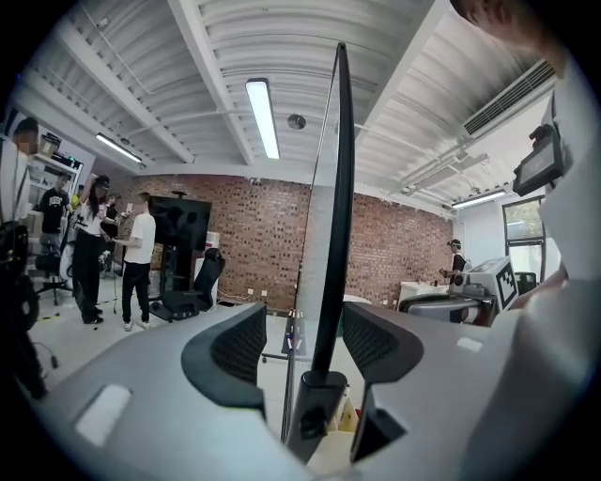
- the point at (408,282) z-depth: 237 centimeters
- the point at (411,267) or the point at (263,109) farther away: The point at (411,267)
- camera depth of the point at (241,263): 225 centimeters
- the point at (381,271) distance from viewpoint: 238 centimeters
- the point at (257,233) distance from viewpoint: 231 centimeters
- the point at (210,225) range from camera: 227 centimeters
